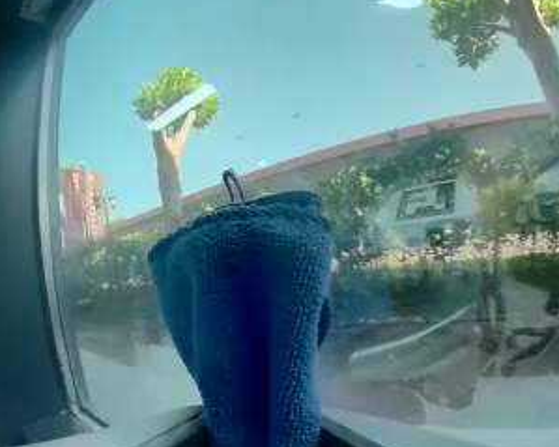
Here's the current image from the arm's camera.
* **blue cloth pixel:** 247,414
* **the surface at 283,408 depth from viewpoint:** 6.7 cm
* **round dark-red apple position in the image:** Round dark-red apple not found
